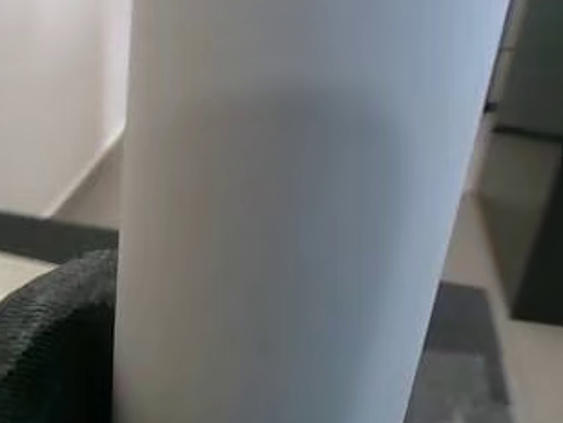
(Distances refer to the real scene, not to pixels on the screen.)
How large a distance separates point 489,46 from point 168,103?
0.027 meters

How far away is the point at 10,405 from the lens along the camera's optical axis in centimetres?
6.7

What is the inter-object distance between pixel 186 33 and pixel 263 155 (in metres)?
0.011

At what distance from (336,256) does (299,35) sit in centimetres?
1.8

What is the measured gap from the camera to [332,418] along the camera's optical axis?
6.7 cm

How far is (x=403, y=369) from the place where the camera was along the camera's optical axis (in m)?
0.071

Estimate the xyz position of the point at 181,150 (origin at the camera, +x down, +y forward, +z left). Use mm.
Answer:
(-5, 61, 8)

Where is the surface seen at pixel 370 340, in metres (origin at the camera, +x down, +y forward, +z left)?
(0.011, 0.065, -0.008)

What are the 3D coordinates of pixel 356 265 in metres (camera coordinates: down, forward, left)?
(0.004, 0.062, -0.006)

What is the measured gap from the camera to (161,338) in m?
0.067

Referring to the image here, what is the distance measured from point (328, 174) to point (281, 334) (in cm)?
1.4

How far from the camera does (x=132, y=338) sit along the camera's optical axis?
7.0cm

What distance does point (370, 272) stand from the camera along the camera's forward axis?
2.46 inches

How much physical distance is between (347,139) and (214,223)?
13 mm

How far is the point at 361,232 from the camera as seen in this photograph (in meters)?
0.061

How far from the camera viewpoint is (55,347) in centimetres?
7.3

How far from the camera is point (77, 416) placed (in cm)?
7.3
